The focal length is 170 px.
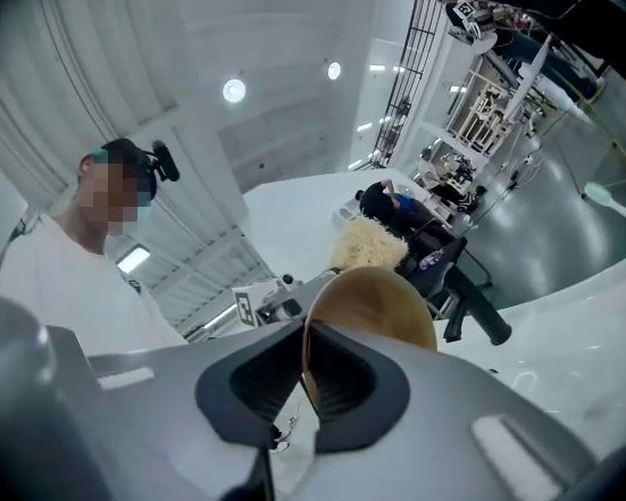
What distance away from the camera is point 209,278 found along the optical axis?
3405 millimetres

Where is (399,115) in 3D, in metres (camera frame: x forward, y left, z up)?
(4.875, -3.221, 4.904)

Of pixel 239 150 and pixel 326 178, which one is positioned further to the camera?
pixel 239 150

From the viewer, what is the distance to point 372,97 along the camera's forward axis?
534.7 centimetres

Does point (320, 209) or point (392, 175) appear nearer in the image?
point (320, 209)

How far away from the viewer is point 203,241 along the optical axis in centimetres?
257.1

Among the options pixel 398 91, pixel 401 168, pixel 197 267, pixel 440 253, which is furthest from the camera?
pixel 401 168

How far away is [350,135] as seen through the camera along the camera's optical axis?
7002 mm

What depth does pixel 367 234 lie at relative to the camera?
0.16 meters

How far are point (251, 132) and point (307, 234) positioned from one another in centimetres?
424.1

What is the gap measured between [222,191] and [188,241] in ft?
3.62

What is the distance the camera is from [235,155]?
4882mm

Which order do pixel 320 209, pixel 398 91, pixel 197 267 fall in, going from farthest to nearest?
pixel 398 91 > pixel 320 209 > pixel 197 267

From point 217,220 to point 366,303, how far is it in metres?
2.87

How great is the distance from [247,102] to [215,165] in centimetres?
406.5

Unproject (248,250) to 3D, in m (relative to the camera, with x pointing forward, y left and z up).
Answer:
(3.730, 1.457, -0.010)

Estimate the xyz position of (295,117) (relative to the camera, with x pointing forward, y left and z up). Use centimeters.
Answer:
(523.2, 60.4, 483.3)

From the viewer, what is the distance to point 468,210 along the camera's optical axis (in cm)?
247.1

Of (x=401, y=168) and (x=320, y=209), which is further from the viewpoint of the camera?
(x=401, y=168)

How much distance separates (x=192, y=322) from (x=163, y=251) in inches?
117.95

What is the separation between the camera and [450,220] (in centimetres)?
345.5

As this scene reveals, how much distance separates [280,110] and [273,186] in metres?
3.34

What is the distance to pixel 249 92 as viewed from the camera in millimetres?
3542
